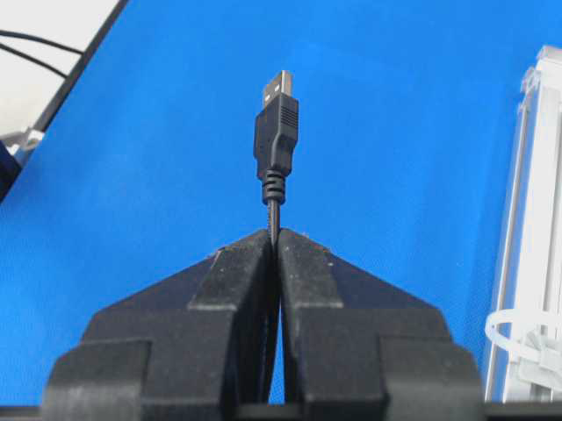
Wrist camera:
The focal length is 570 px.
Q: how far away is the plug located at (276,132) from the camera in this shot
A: 14.9 cm
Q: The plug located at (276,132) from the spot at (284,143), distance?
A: 0.4 cm
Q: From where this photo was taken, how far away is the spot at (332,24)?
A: 35.0 cm
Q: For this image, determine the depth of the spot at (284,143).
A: 15.0 cm
